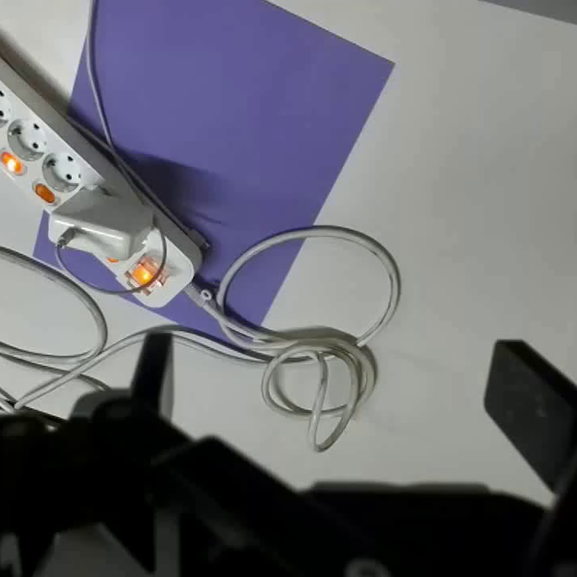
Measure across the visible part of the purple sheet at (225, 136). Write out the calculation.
Physical size ≈ 25.8 cm
Endpoints: (79, 65), (331, 188)
Apparent size = √((331 - 79)² + (188 - 65)²) = 280 px
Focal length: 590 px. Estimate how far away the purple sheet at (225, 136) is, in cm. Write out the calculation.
Depth = focal length × physical size / apparent size = 590 × 25.8 / 280 = 54.4 cm
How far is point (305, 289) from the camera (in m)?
0.60
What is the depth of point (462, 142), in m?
0.51
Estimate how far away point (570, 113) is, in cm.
48.3
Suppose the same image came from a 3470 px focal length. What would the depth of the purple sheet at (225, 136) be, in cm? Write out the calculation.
Depth = focal length × physical size / apparent size = 3470 × 25.8 / 280 = 319.7 cm
